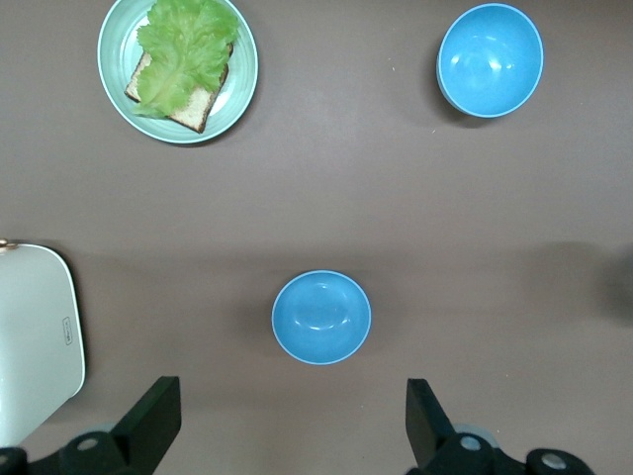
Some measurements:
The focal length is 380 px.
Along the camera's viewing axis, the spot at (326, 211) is 21 in out.
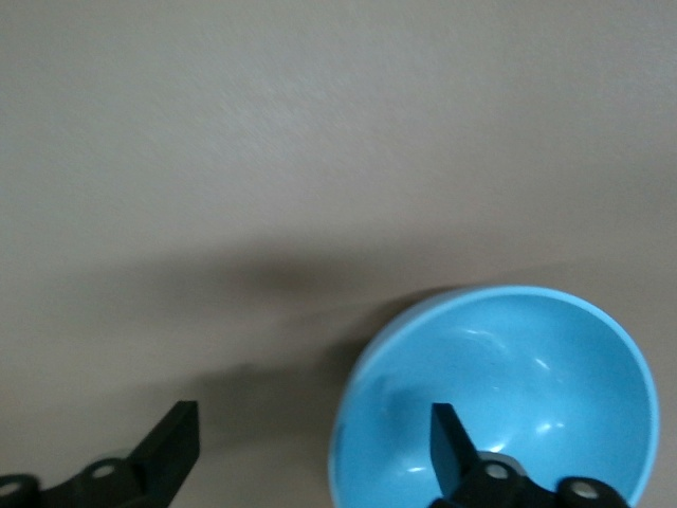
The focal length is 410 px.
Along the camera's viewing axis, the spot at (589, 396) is 7 in out.
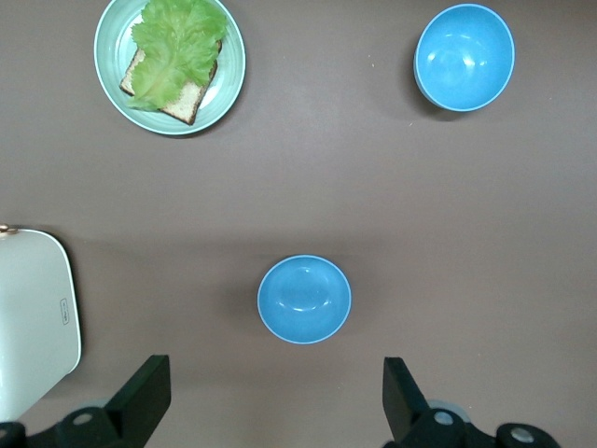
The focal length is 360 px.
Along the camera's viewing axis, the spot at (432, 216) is 22 in out.
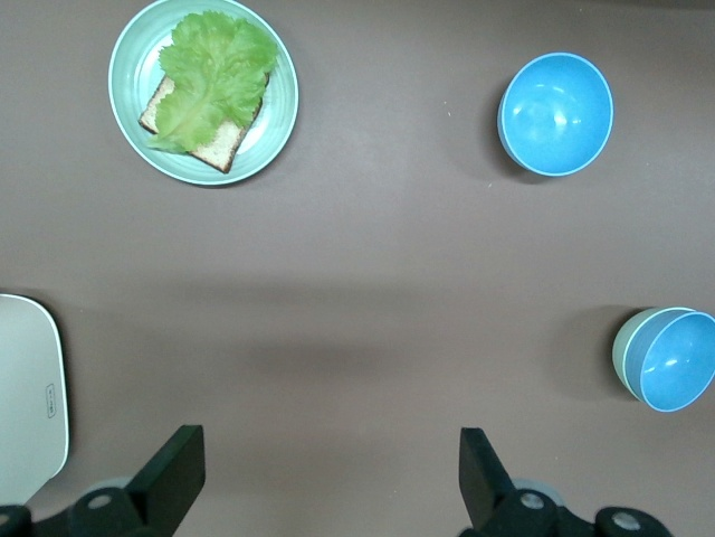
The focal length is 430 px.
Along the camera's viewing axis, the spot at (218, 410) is 21 in out.
